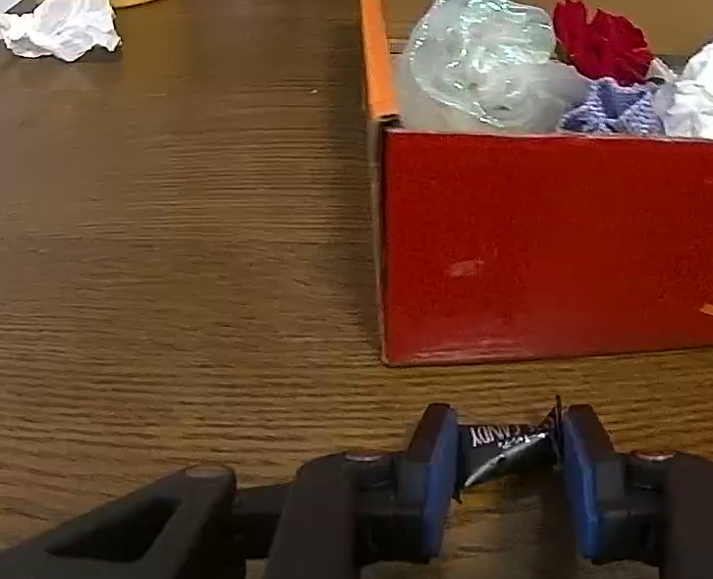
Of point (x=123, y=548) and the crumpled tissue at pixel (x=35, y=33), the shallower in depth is point (x=123, y=548).
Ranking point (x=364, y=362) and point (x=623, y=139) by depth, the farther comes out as point (x=364, y=362).
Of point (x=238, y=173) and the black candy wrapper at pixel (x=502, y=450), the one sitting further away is point (x=238, y=173).
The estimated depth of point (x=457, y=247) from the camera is 16.6 cm.
